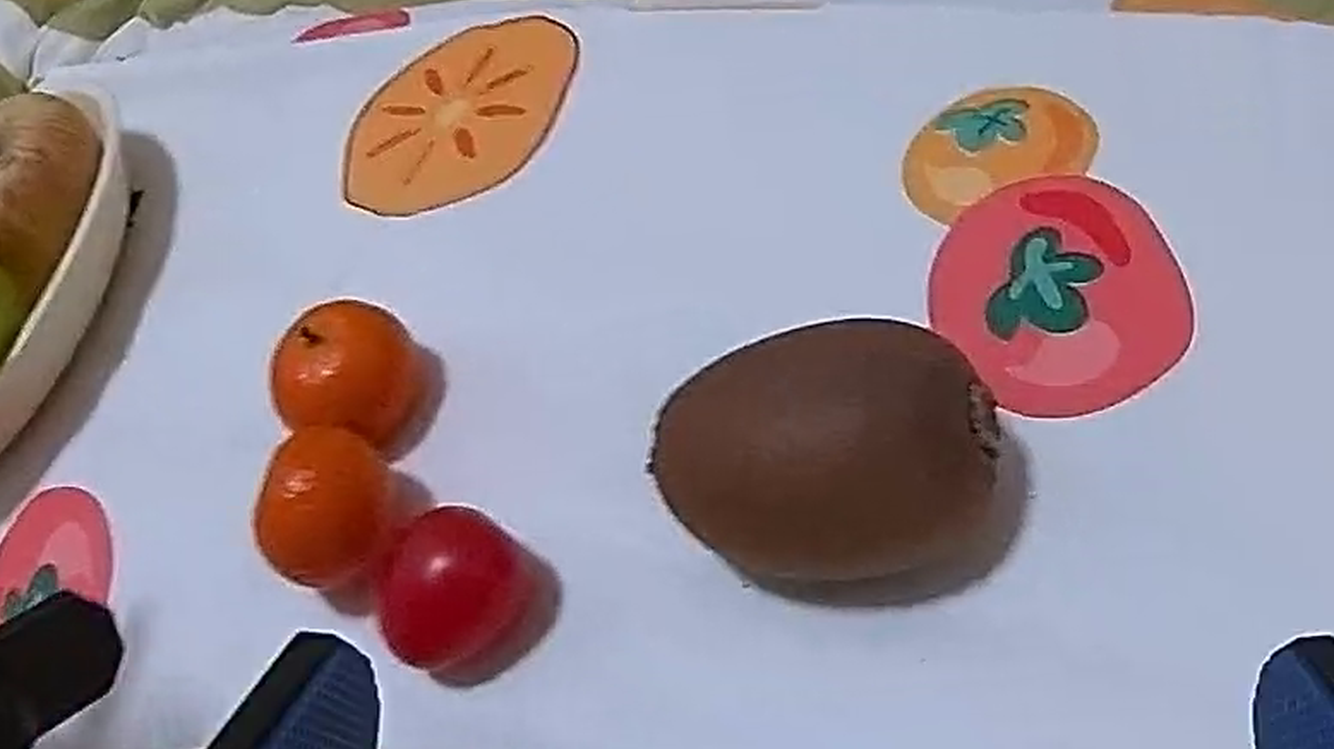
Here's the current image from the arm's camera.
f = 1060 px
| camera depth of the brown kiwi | 0.182 m |
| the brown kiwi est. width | 0.065 m |
